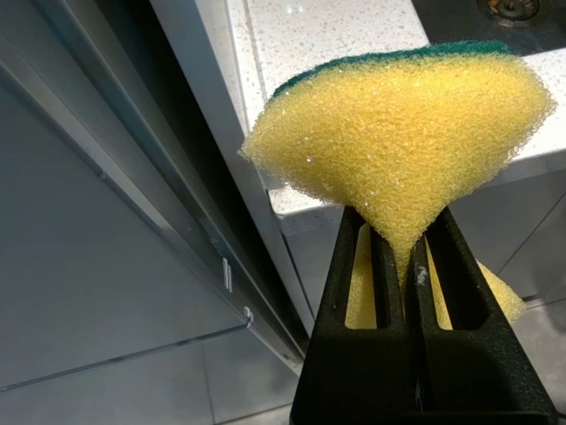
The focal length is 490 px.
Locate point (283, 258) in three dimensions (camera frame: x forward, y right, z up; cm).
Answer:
(44.9, 0.2, -4.1)

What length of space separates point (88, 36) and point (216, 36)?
0.08m

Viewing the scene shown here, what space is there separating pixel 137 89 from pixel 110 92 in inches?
0.78

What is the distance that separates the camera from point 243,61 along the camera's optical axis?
36.5 centimetres

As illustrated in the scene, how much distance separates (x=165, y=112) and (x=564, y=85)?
312mm

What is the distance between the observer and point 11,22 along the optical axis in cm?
16.2

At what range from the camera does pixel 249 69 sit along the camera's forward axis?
363 millimetres

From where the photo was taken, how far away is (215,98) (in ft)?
0.85

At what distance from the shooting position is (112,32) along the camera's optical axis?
0.21m

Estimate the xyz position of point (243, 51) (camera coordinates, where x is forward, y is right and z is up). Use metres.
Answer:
(0.372, -0.028, 0.122)

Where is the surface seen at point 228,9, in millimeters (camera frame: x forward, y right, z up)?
(381, -41, 157)

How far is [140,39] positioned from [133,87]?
0.91 inches

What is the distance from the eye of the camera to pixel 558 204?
508 millimetres

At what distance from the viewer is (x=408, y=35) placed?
41.0cm

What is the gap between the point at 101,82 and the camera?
0.21 m

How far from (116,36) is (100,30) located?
1.9 centimetres

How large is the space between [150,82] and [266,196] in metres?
0.14

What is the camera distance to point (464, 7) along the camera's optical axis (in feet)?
2.28
